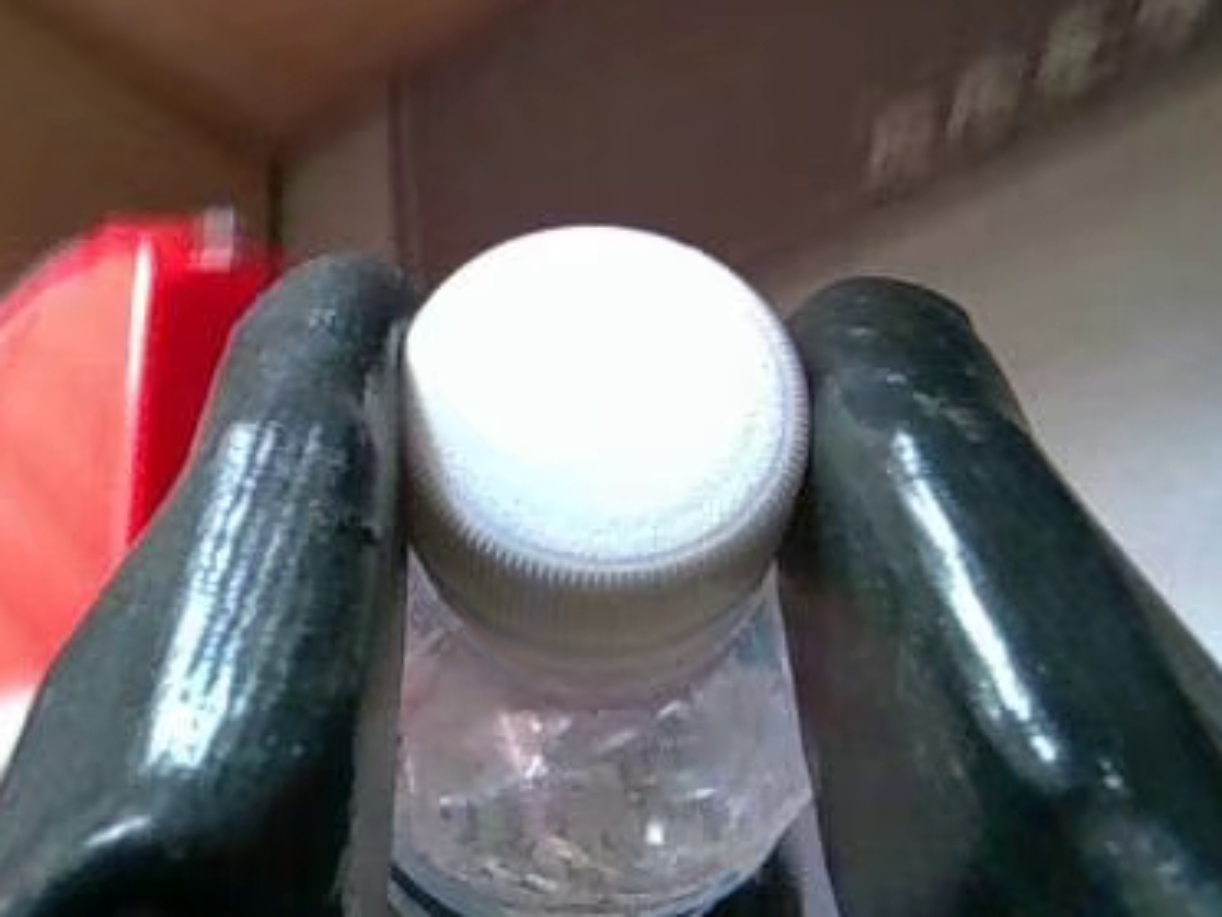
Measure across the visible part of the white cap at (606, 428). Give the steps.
Real span ≈ 3.0 cm
Opposite edges: (606, 228), (606, 662)
Span in pixels = 662 - 228 = 434 px
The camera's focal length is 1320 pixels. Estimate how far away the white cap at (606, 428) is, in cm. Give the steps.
Distance = focal length * real span / span in pixels = 1320 * 3.0 / 434 = 9.1 cm
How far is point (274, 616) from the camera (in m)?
0.060
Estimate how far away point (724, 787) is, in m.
0.106
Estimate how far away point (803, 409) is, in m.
0.084
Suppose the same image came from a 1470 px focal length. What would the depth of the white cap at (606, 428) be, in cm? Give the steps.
Distance = focal length * real span / span in pixels = 1470 * 3.0 / 434 = 10.2 cm
